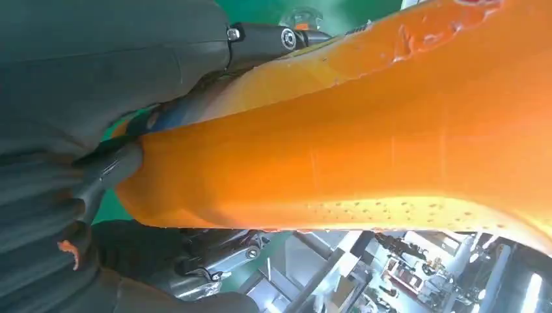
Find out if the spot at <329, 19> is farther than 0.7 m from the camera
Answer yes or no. No
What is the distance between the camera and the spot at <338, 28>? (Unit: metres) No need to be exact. The distance between the lens and the spot at <338, 28> is 0.51 m.
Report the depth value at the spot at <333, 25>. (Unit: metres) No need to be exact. Measured from the camera, the spot at <333, 25> is 0.50 m away.
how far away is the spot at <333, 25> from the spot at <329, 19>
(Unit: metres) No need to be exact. From the spot at <329, 19> to the spot at <333, 25> it is 0.02 m.
